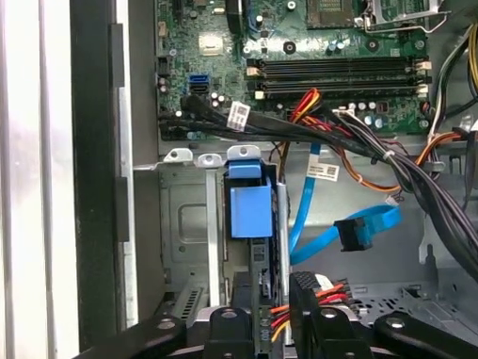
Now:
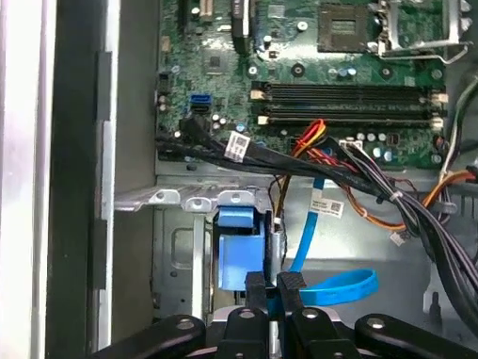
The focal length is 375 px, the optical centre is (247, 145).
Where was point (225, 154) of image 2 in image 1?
[227, 124]
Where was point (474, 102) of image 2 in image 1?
[456, 69]
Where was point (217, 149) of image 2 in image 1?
[219, 120]
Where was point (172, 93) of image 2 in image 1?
[171, 75]
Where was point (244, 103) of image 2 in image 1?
[240, 81]
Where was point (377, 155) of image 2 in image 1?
[368, 122]
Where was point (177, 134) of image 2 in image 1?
[178, 113]
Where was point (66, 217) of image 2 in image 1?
[90, 175]
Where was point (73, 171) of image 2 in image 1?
[94, 133]
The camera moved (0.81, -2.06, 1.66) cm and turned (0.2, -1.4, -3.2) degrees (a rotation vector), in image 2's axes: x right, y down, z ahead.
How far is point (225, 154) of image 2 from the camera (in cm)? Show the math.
Match in image 1: (227, 124)
Lens distortion: small
With the camera's turn undone = (227, 124) rotated by (-0.2, 1.4, 3.2) degrees = (237, 125)
Shift in y = 125 - 154 = -29 px
Pixels from centre = 125 - 145 = -20 px
Depth = (focal length * move down - pixels from centre * move ahead) / shift = (375 * (-2.06) - (-20) * 1.66) / (-29) = (-772.5 - (-33.2)) / (-29) = -739.3 / (-29) = 25.5 cm
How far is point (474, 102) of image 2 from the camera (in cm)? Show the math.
Match in image 1: (456, 69)
Lens distortion: small
With the camera's turn undone = (456, 69) rotated by (-0.2, 1.4, 3.2) degrees = (472, 81)
Shift in y = 81 - 102 = -21 px
Pixels from centre = 81 - 145 = -64 px
Depth = (focal length * move down - pixels from centre * move ahead) / shift = (375 * (-2.06) - (-64) * 1.66) / (-21) = (-772.5 - (-106.24)) / (-21) = -666.26 / (-21) = 31.7 cm
